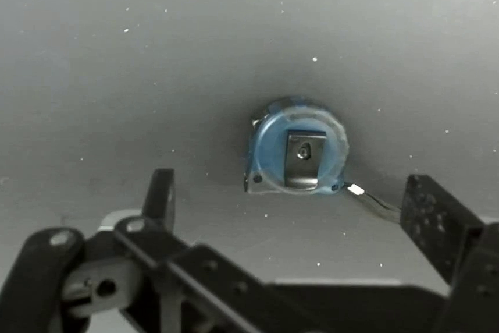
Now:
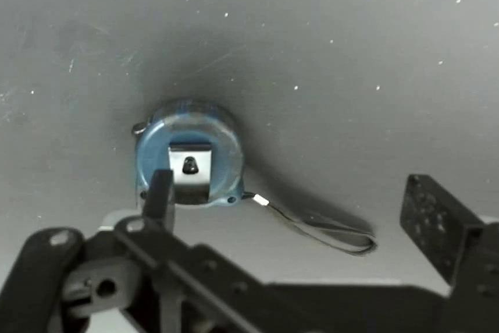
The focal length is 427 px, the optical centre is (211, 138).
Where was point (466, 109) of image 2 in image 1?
hidden
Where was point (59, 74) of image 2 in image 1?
hidden
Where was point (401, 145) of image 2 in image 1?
hidden
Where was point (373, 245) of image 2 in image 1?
out of view
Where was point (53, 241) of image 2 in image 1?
on the gripper
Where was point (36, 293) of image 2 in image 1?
on the gripper
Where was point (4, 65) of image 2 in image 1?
hidden
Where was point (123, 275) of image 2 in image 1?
on the gripper
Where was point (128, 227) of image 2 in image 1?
on the gripper
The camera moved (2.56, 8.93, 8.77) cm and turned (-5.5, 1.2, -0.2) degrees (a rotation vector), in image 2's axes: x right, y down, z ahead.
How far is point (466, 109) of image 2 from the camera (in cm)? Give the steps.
Match in image 1: hidden, so can't triangulate
Estimated depth: about 24.0 cm
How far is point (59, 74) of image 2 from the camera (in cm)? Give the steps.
Match in image 1: hidden, so can't triangulate
Estimated depth: about 23.9 cm
